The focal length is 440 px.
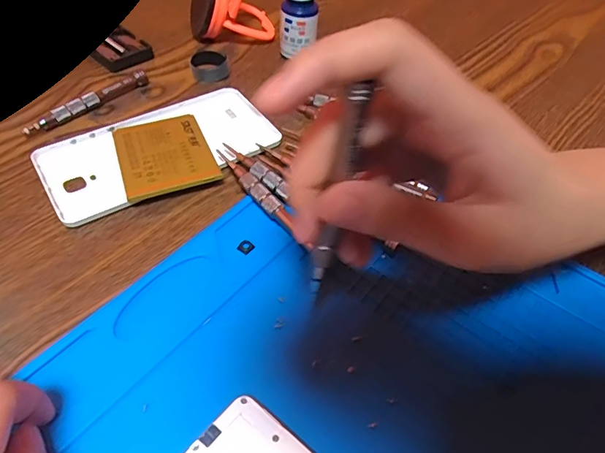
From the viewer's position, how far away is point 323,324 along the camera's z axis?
8.27 inches

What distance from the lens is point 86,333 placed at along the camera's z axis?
20.1 centimetres

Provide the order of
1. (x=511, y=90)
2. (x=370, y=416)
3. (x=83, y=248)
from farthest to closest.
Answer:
(x=511, y=90) → (x=83, y=248) → (x=370, y=416)

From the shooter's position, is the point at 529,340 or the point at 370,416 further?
the point at 529,340

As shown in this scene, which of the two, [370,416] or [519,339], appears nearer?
[370,416]

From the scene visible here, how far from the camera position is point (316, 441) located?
6.98 inches

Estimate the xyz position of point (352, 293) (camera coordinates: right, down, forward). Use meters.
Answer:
(0.026, 0.034, 0.224)

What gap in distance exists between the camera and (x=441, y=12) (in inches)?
21.90

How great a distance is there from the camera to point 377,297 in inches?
8.78

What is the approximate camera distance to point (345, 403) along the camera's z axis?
0.614 ft

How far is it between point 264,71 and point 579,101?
261 mm

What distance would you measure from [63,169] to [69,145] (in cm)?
2.1

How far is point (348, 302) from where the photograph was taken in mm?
221

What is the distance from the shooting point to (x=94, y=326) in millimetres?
203

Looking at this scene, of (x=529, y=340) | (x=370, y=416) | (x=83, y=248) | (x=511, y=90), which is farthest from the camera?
(x=511, y=90)

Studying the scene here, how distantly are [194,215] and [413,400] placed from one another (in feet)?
0.499

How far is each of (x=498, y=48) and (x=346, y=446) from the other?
0.368 m

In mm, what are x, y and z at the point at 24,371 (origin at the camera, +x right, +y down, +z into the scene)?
(-119, 62, 188)

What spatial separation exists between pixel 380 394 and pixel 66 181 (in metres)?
0.216

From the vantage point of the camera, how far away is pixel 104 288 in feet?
0.720

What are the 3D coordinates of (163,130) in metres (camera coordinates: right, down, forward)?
(-0.092, -0.064, 0.291)

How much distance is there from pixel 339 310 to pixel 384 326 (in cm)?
2.3

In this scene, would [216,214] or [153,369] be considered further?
[216,214]
